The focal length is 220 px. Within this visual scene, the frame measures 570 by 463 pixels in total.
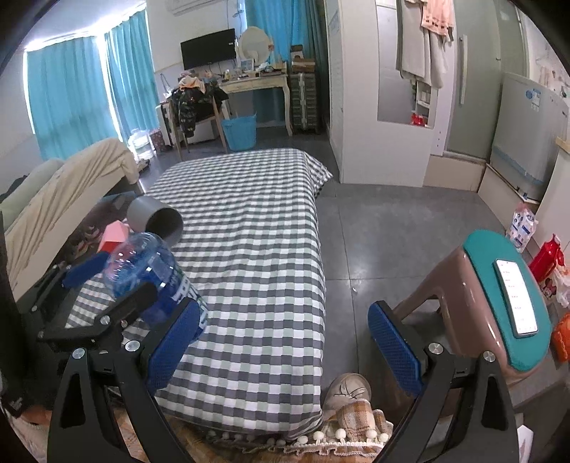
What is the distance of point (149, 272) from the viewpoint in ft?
0.47

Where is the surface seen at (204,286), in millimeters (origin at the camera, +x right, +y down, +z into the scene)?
(-100, 58, 255)

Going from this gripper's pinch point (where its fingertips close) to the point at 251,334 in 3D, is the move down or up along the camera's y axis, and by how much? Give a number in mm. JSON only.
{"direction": "down", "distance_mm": 59}

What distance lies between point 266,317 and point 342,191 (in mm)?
1222

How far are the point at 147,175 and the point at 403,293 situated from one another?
7.922ft

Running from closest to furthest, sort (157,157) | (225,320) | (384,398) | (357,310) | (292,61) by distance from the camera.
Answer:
(225,320)
(384,398)
(357,310)
(292,61)
(157,157)

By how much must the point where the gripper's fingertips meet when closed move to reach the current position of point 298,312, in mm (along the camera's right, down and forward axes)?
(13, 39, 89)

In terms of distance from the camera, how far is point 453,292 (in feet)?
1.00

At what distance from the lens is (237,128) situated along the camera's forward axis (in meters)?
1.84

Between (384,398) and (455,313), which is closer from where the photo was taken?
(455,313)

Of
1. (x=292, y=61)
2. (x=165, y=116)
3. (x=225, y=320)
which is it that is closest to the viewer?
(x=225, y=320)

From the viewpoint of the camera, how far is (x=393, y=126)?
1057mm

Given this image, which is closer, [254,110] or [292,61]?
[292,61]

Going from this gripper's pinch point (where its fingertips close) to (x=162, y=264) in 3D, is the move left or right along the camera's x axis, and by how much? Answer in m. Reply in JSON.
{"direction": "left", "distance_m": 0.097}

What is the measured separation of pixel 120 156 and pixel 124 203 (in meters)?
0.44

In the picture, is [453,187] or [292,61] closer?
[453,187]

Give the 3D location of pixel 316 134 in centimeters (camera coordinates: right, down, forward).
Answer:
(34.7, -114.7, 219.5)

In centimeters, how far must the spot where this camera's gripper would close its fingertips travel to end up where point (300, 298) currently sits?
10.6

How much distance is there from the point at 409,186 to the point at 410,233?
1.653ft

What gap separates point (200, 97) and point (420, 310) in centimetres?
202.6

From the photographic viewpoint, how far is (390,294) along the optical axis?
2.542 feet

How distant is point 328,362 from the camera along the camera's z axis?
62.0 cm

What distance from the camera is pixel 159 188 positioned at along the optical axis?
0.47 meters

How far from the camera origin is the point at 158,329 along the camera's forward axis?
0.08m

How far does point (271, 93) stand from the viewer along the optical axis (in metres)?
2.17

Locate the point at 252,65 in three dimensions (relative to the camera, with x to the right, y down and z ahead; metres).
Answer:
(-0.376, -1.977, 1.906)

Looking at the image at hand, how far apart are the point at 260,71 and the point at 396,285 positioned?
233.2 centimetres
